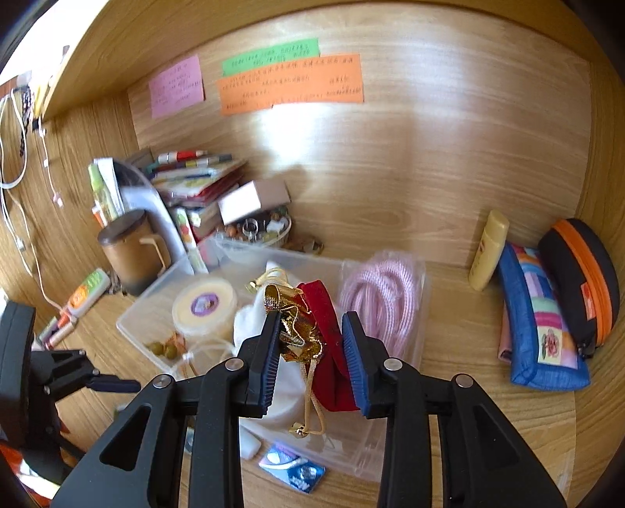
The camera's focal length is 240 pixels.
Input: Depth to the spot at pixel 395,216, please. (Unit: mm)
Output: 304
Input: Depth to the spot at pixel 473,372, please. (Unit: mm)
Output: 180
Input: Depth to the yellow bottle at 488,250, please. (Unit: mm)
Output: 226
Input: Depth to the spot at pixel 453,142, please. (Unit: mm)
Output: 218
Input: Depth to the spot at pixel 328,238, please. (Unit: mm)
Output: 363
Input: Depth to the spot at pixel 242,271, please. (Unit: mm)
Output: 328
